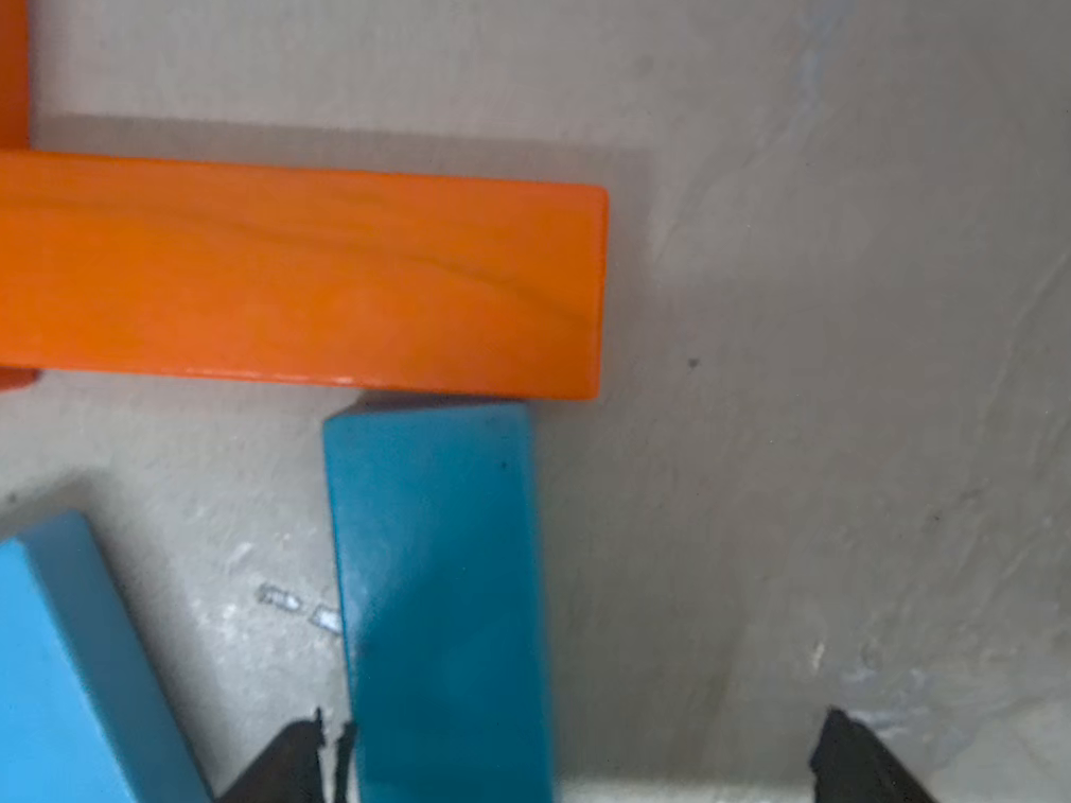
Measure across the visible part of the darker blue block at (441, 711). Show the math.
Physical span ≈ 2.9 cm
Endpoints: (352, 717), (550, 705)
Apparent span = √((550 − 352)² + (717 − 705)²) = 198 px
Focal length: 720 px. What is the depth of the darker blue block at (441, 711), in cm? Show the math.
Depth = focal length × physical span ÷ apparent span = 720 × 2.9 ÷ 198 = 10.5 cm
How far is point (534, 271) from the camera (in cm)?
10.1
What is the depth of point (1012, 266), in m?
0.12
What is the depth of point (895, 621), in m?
0.12
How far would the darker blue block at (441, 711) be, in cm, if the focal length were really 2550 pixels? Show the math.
Depth = focal length × physical span ÷ apparent span = 2550 × 2.9 ÷ 198 = 37.3 cm
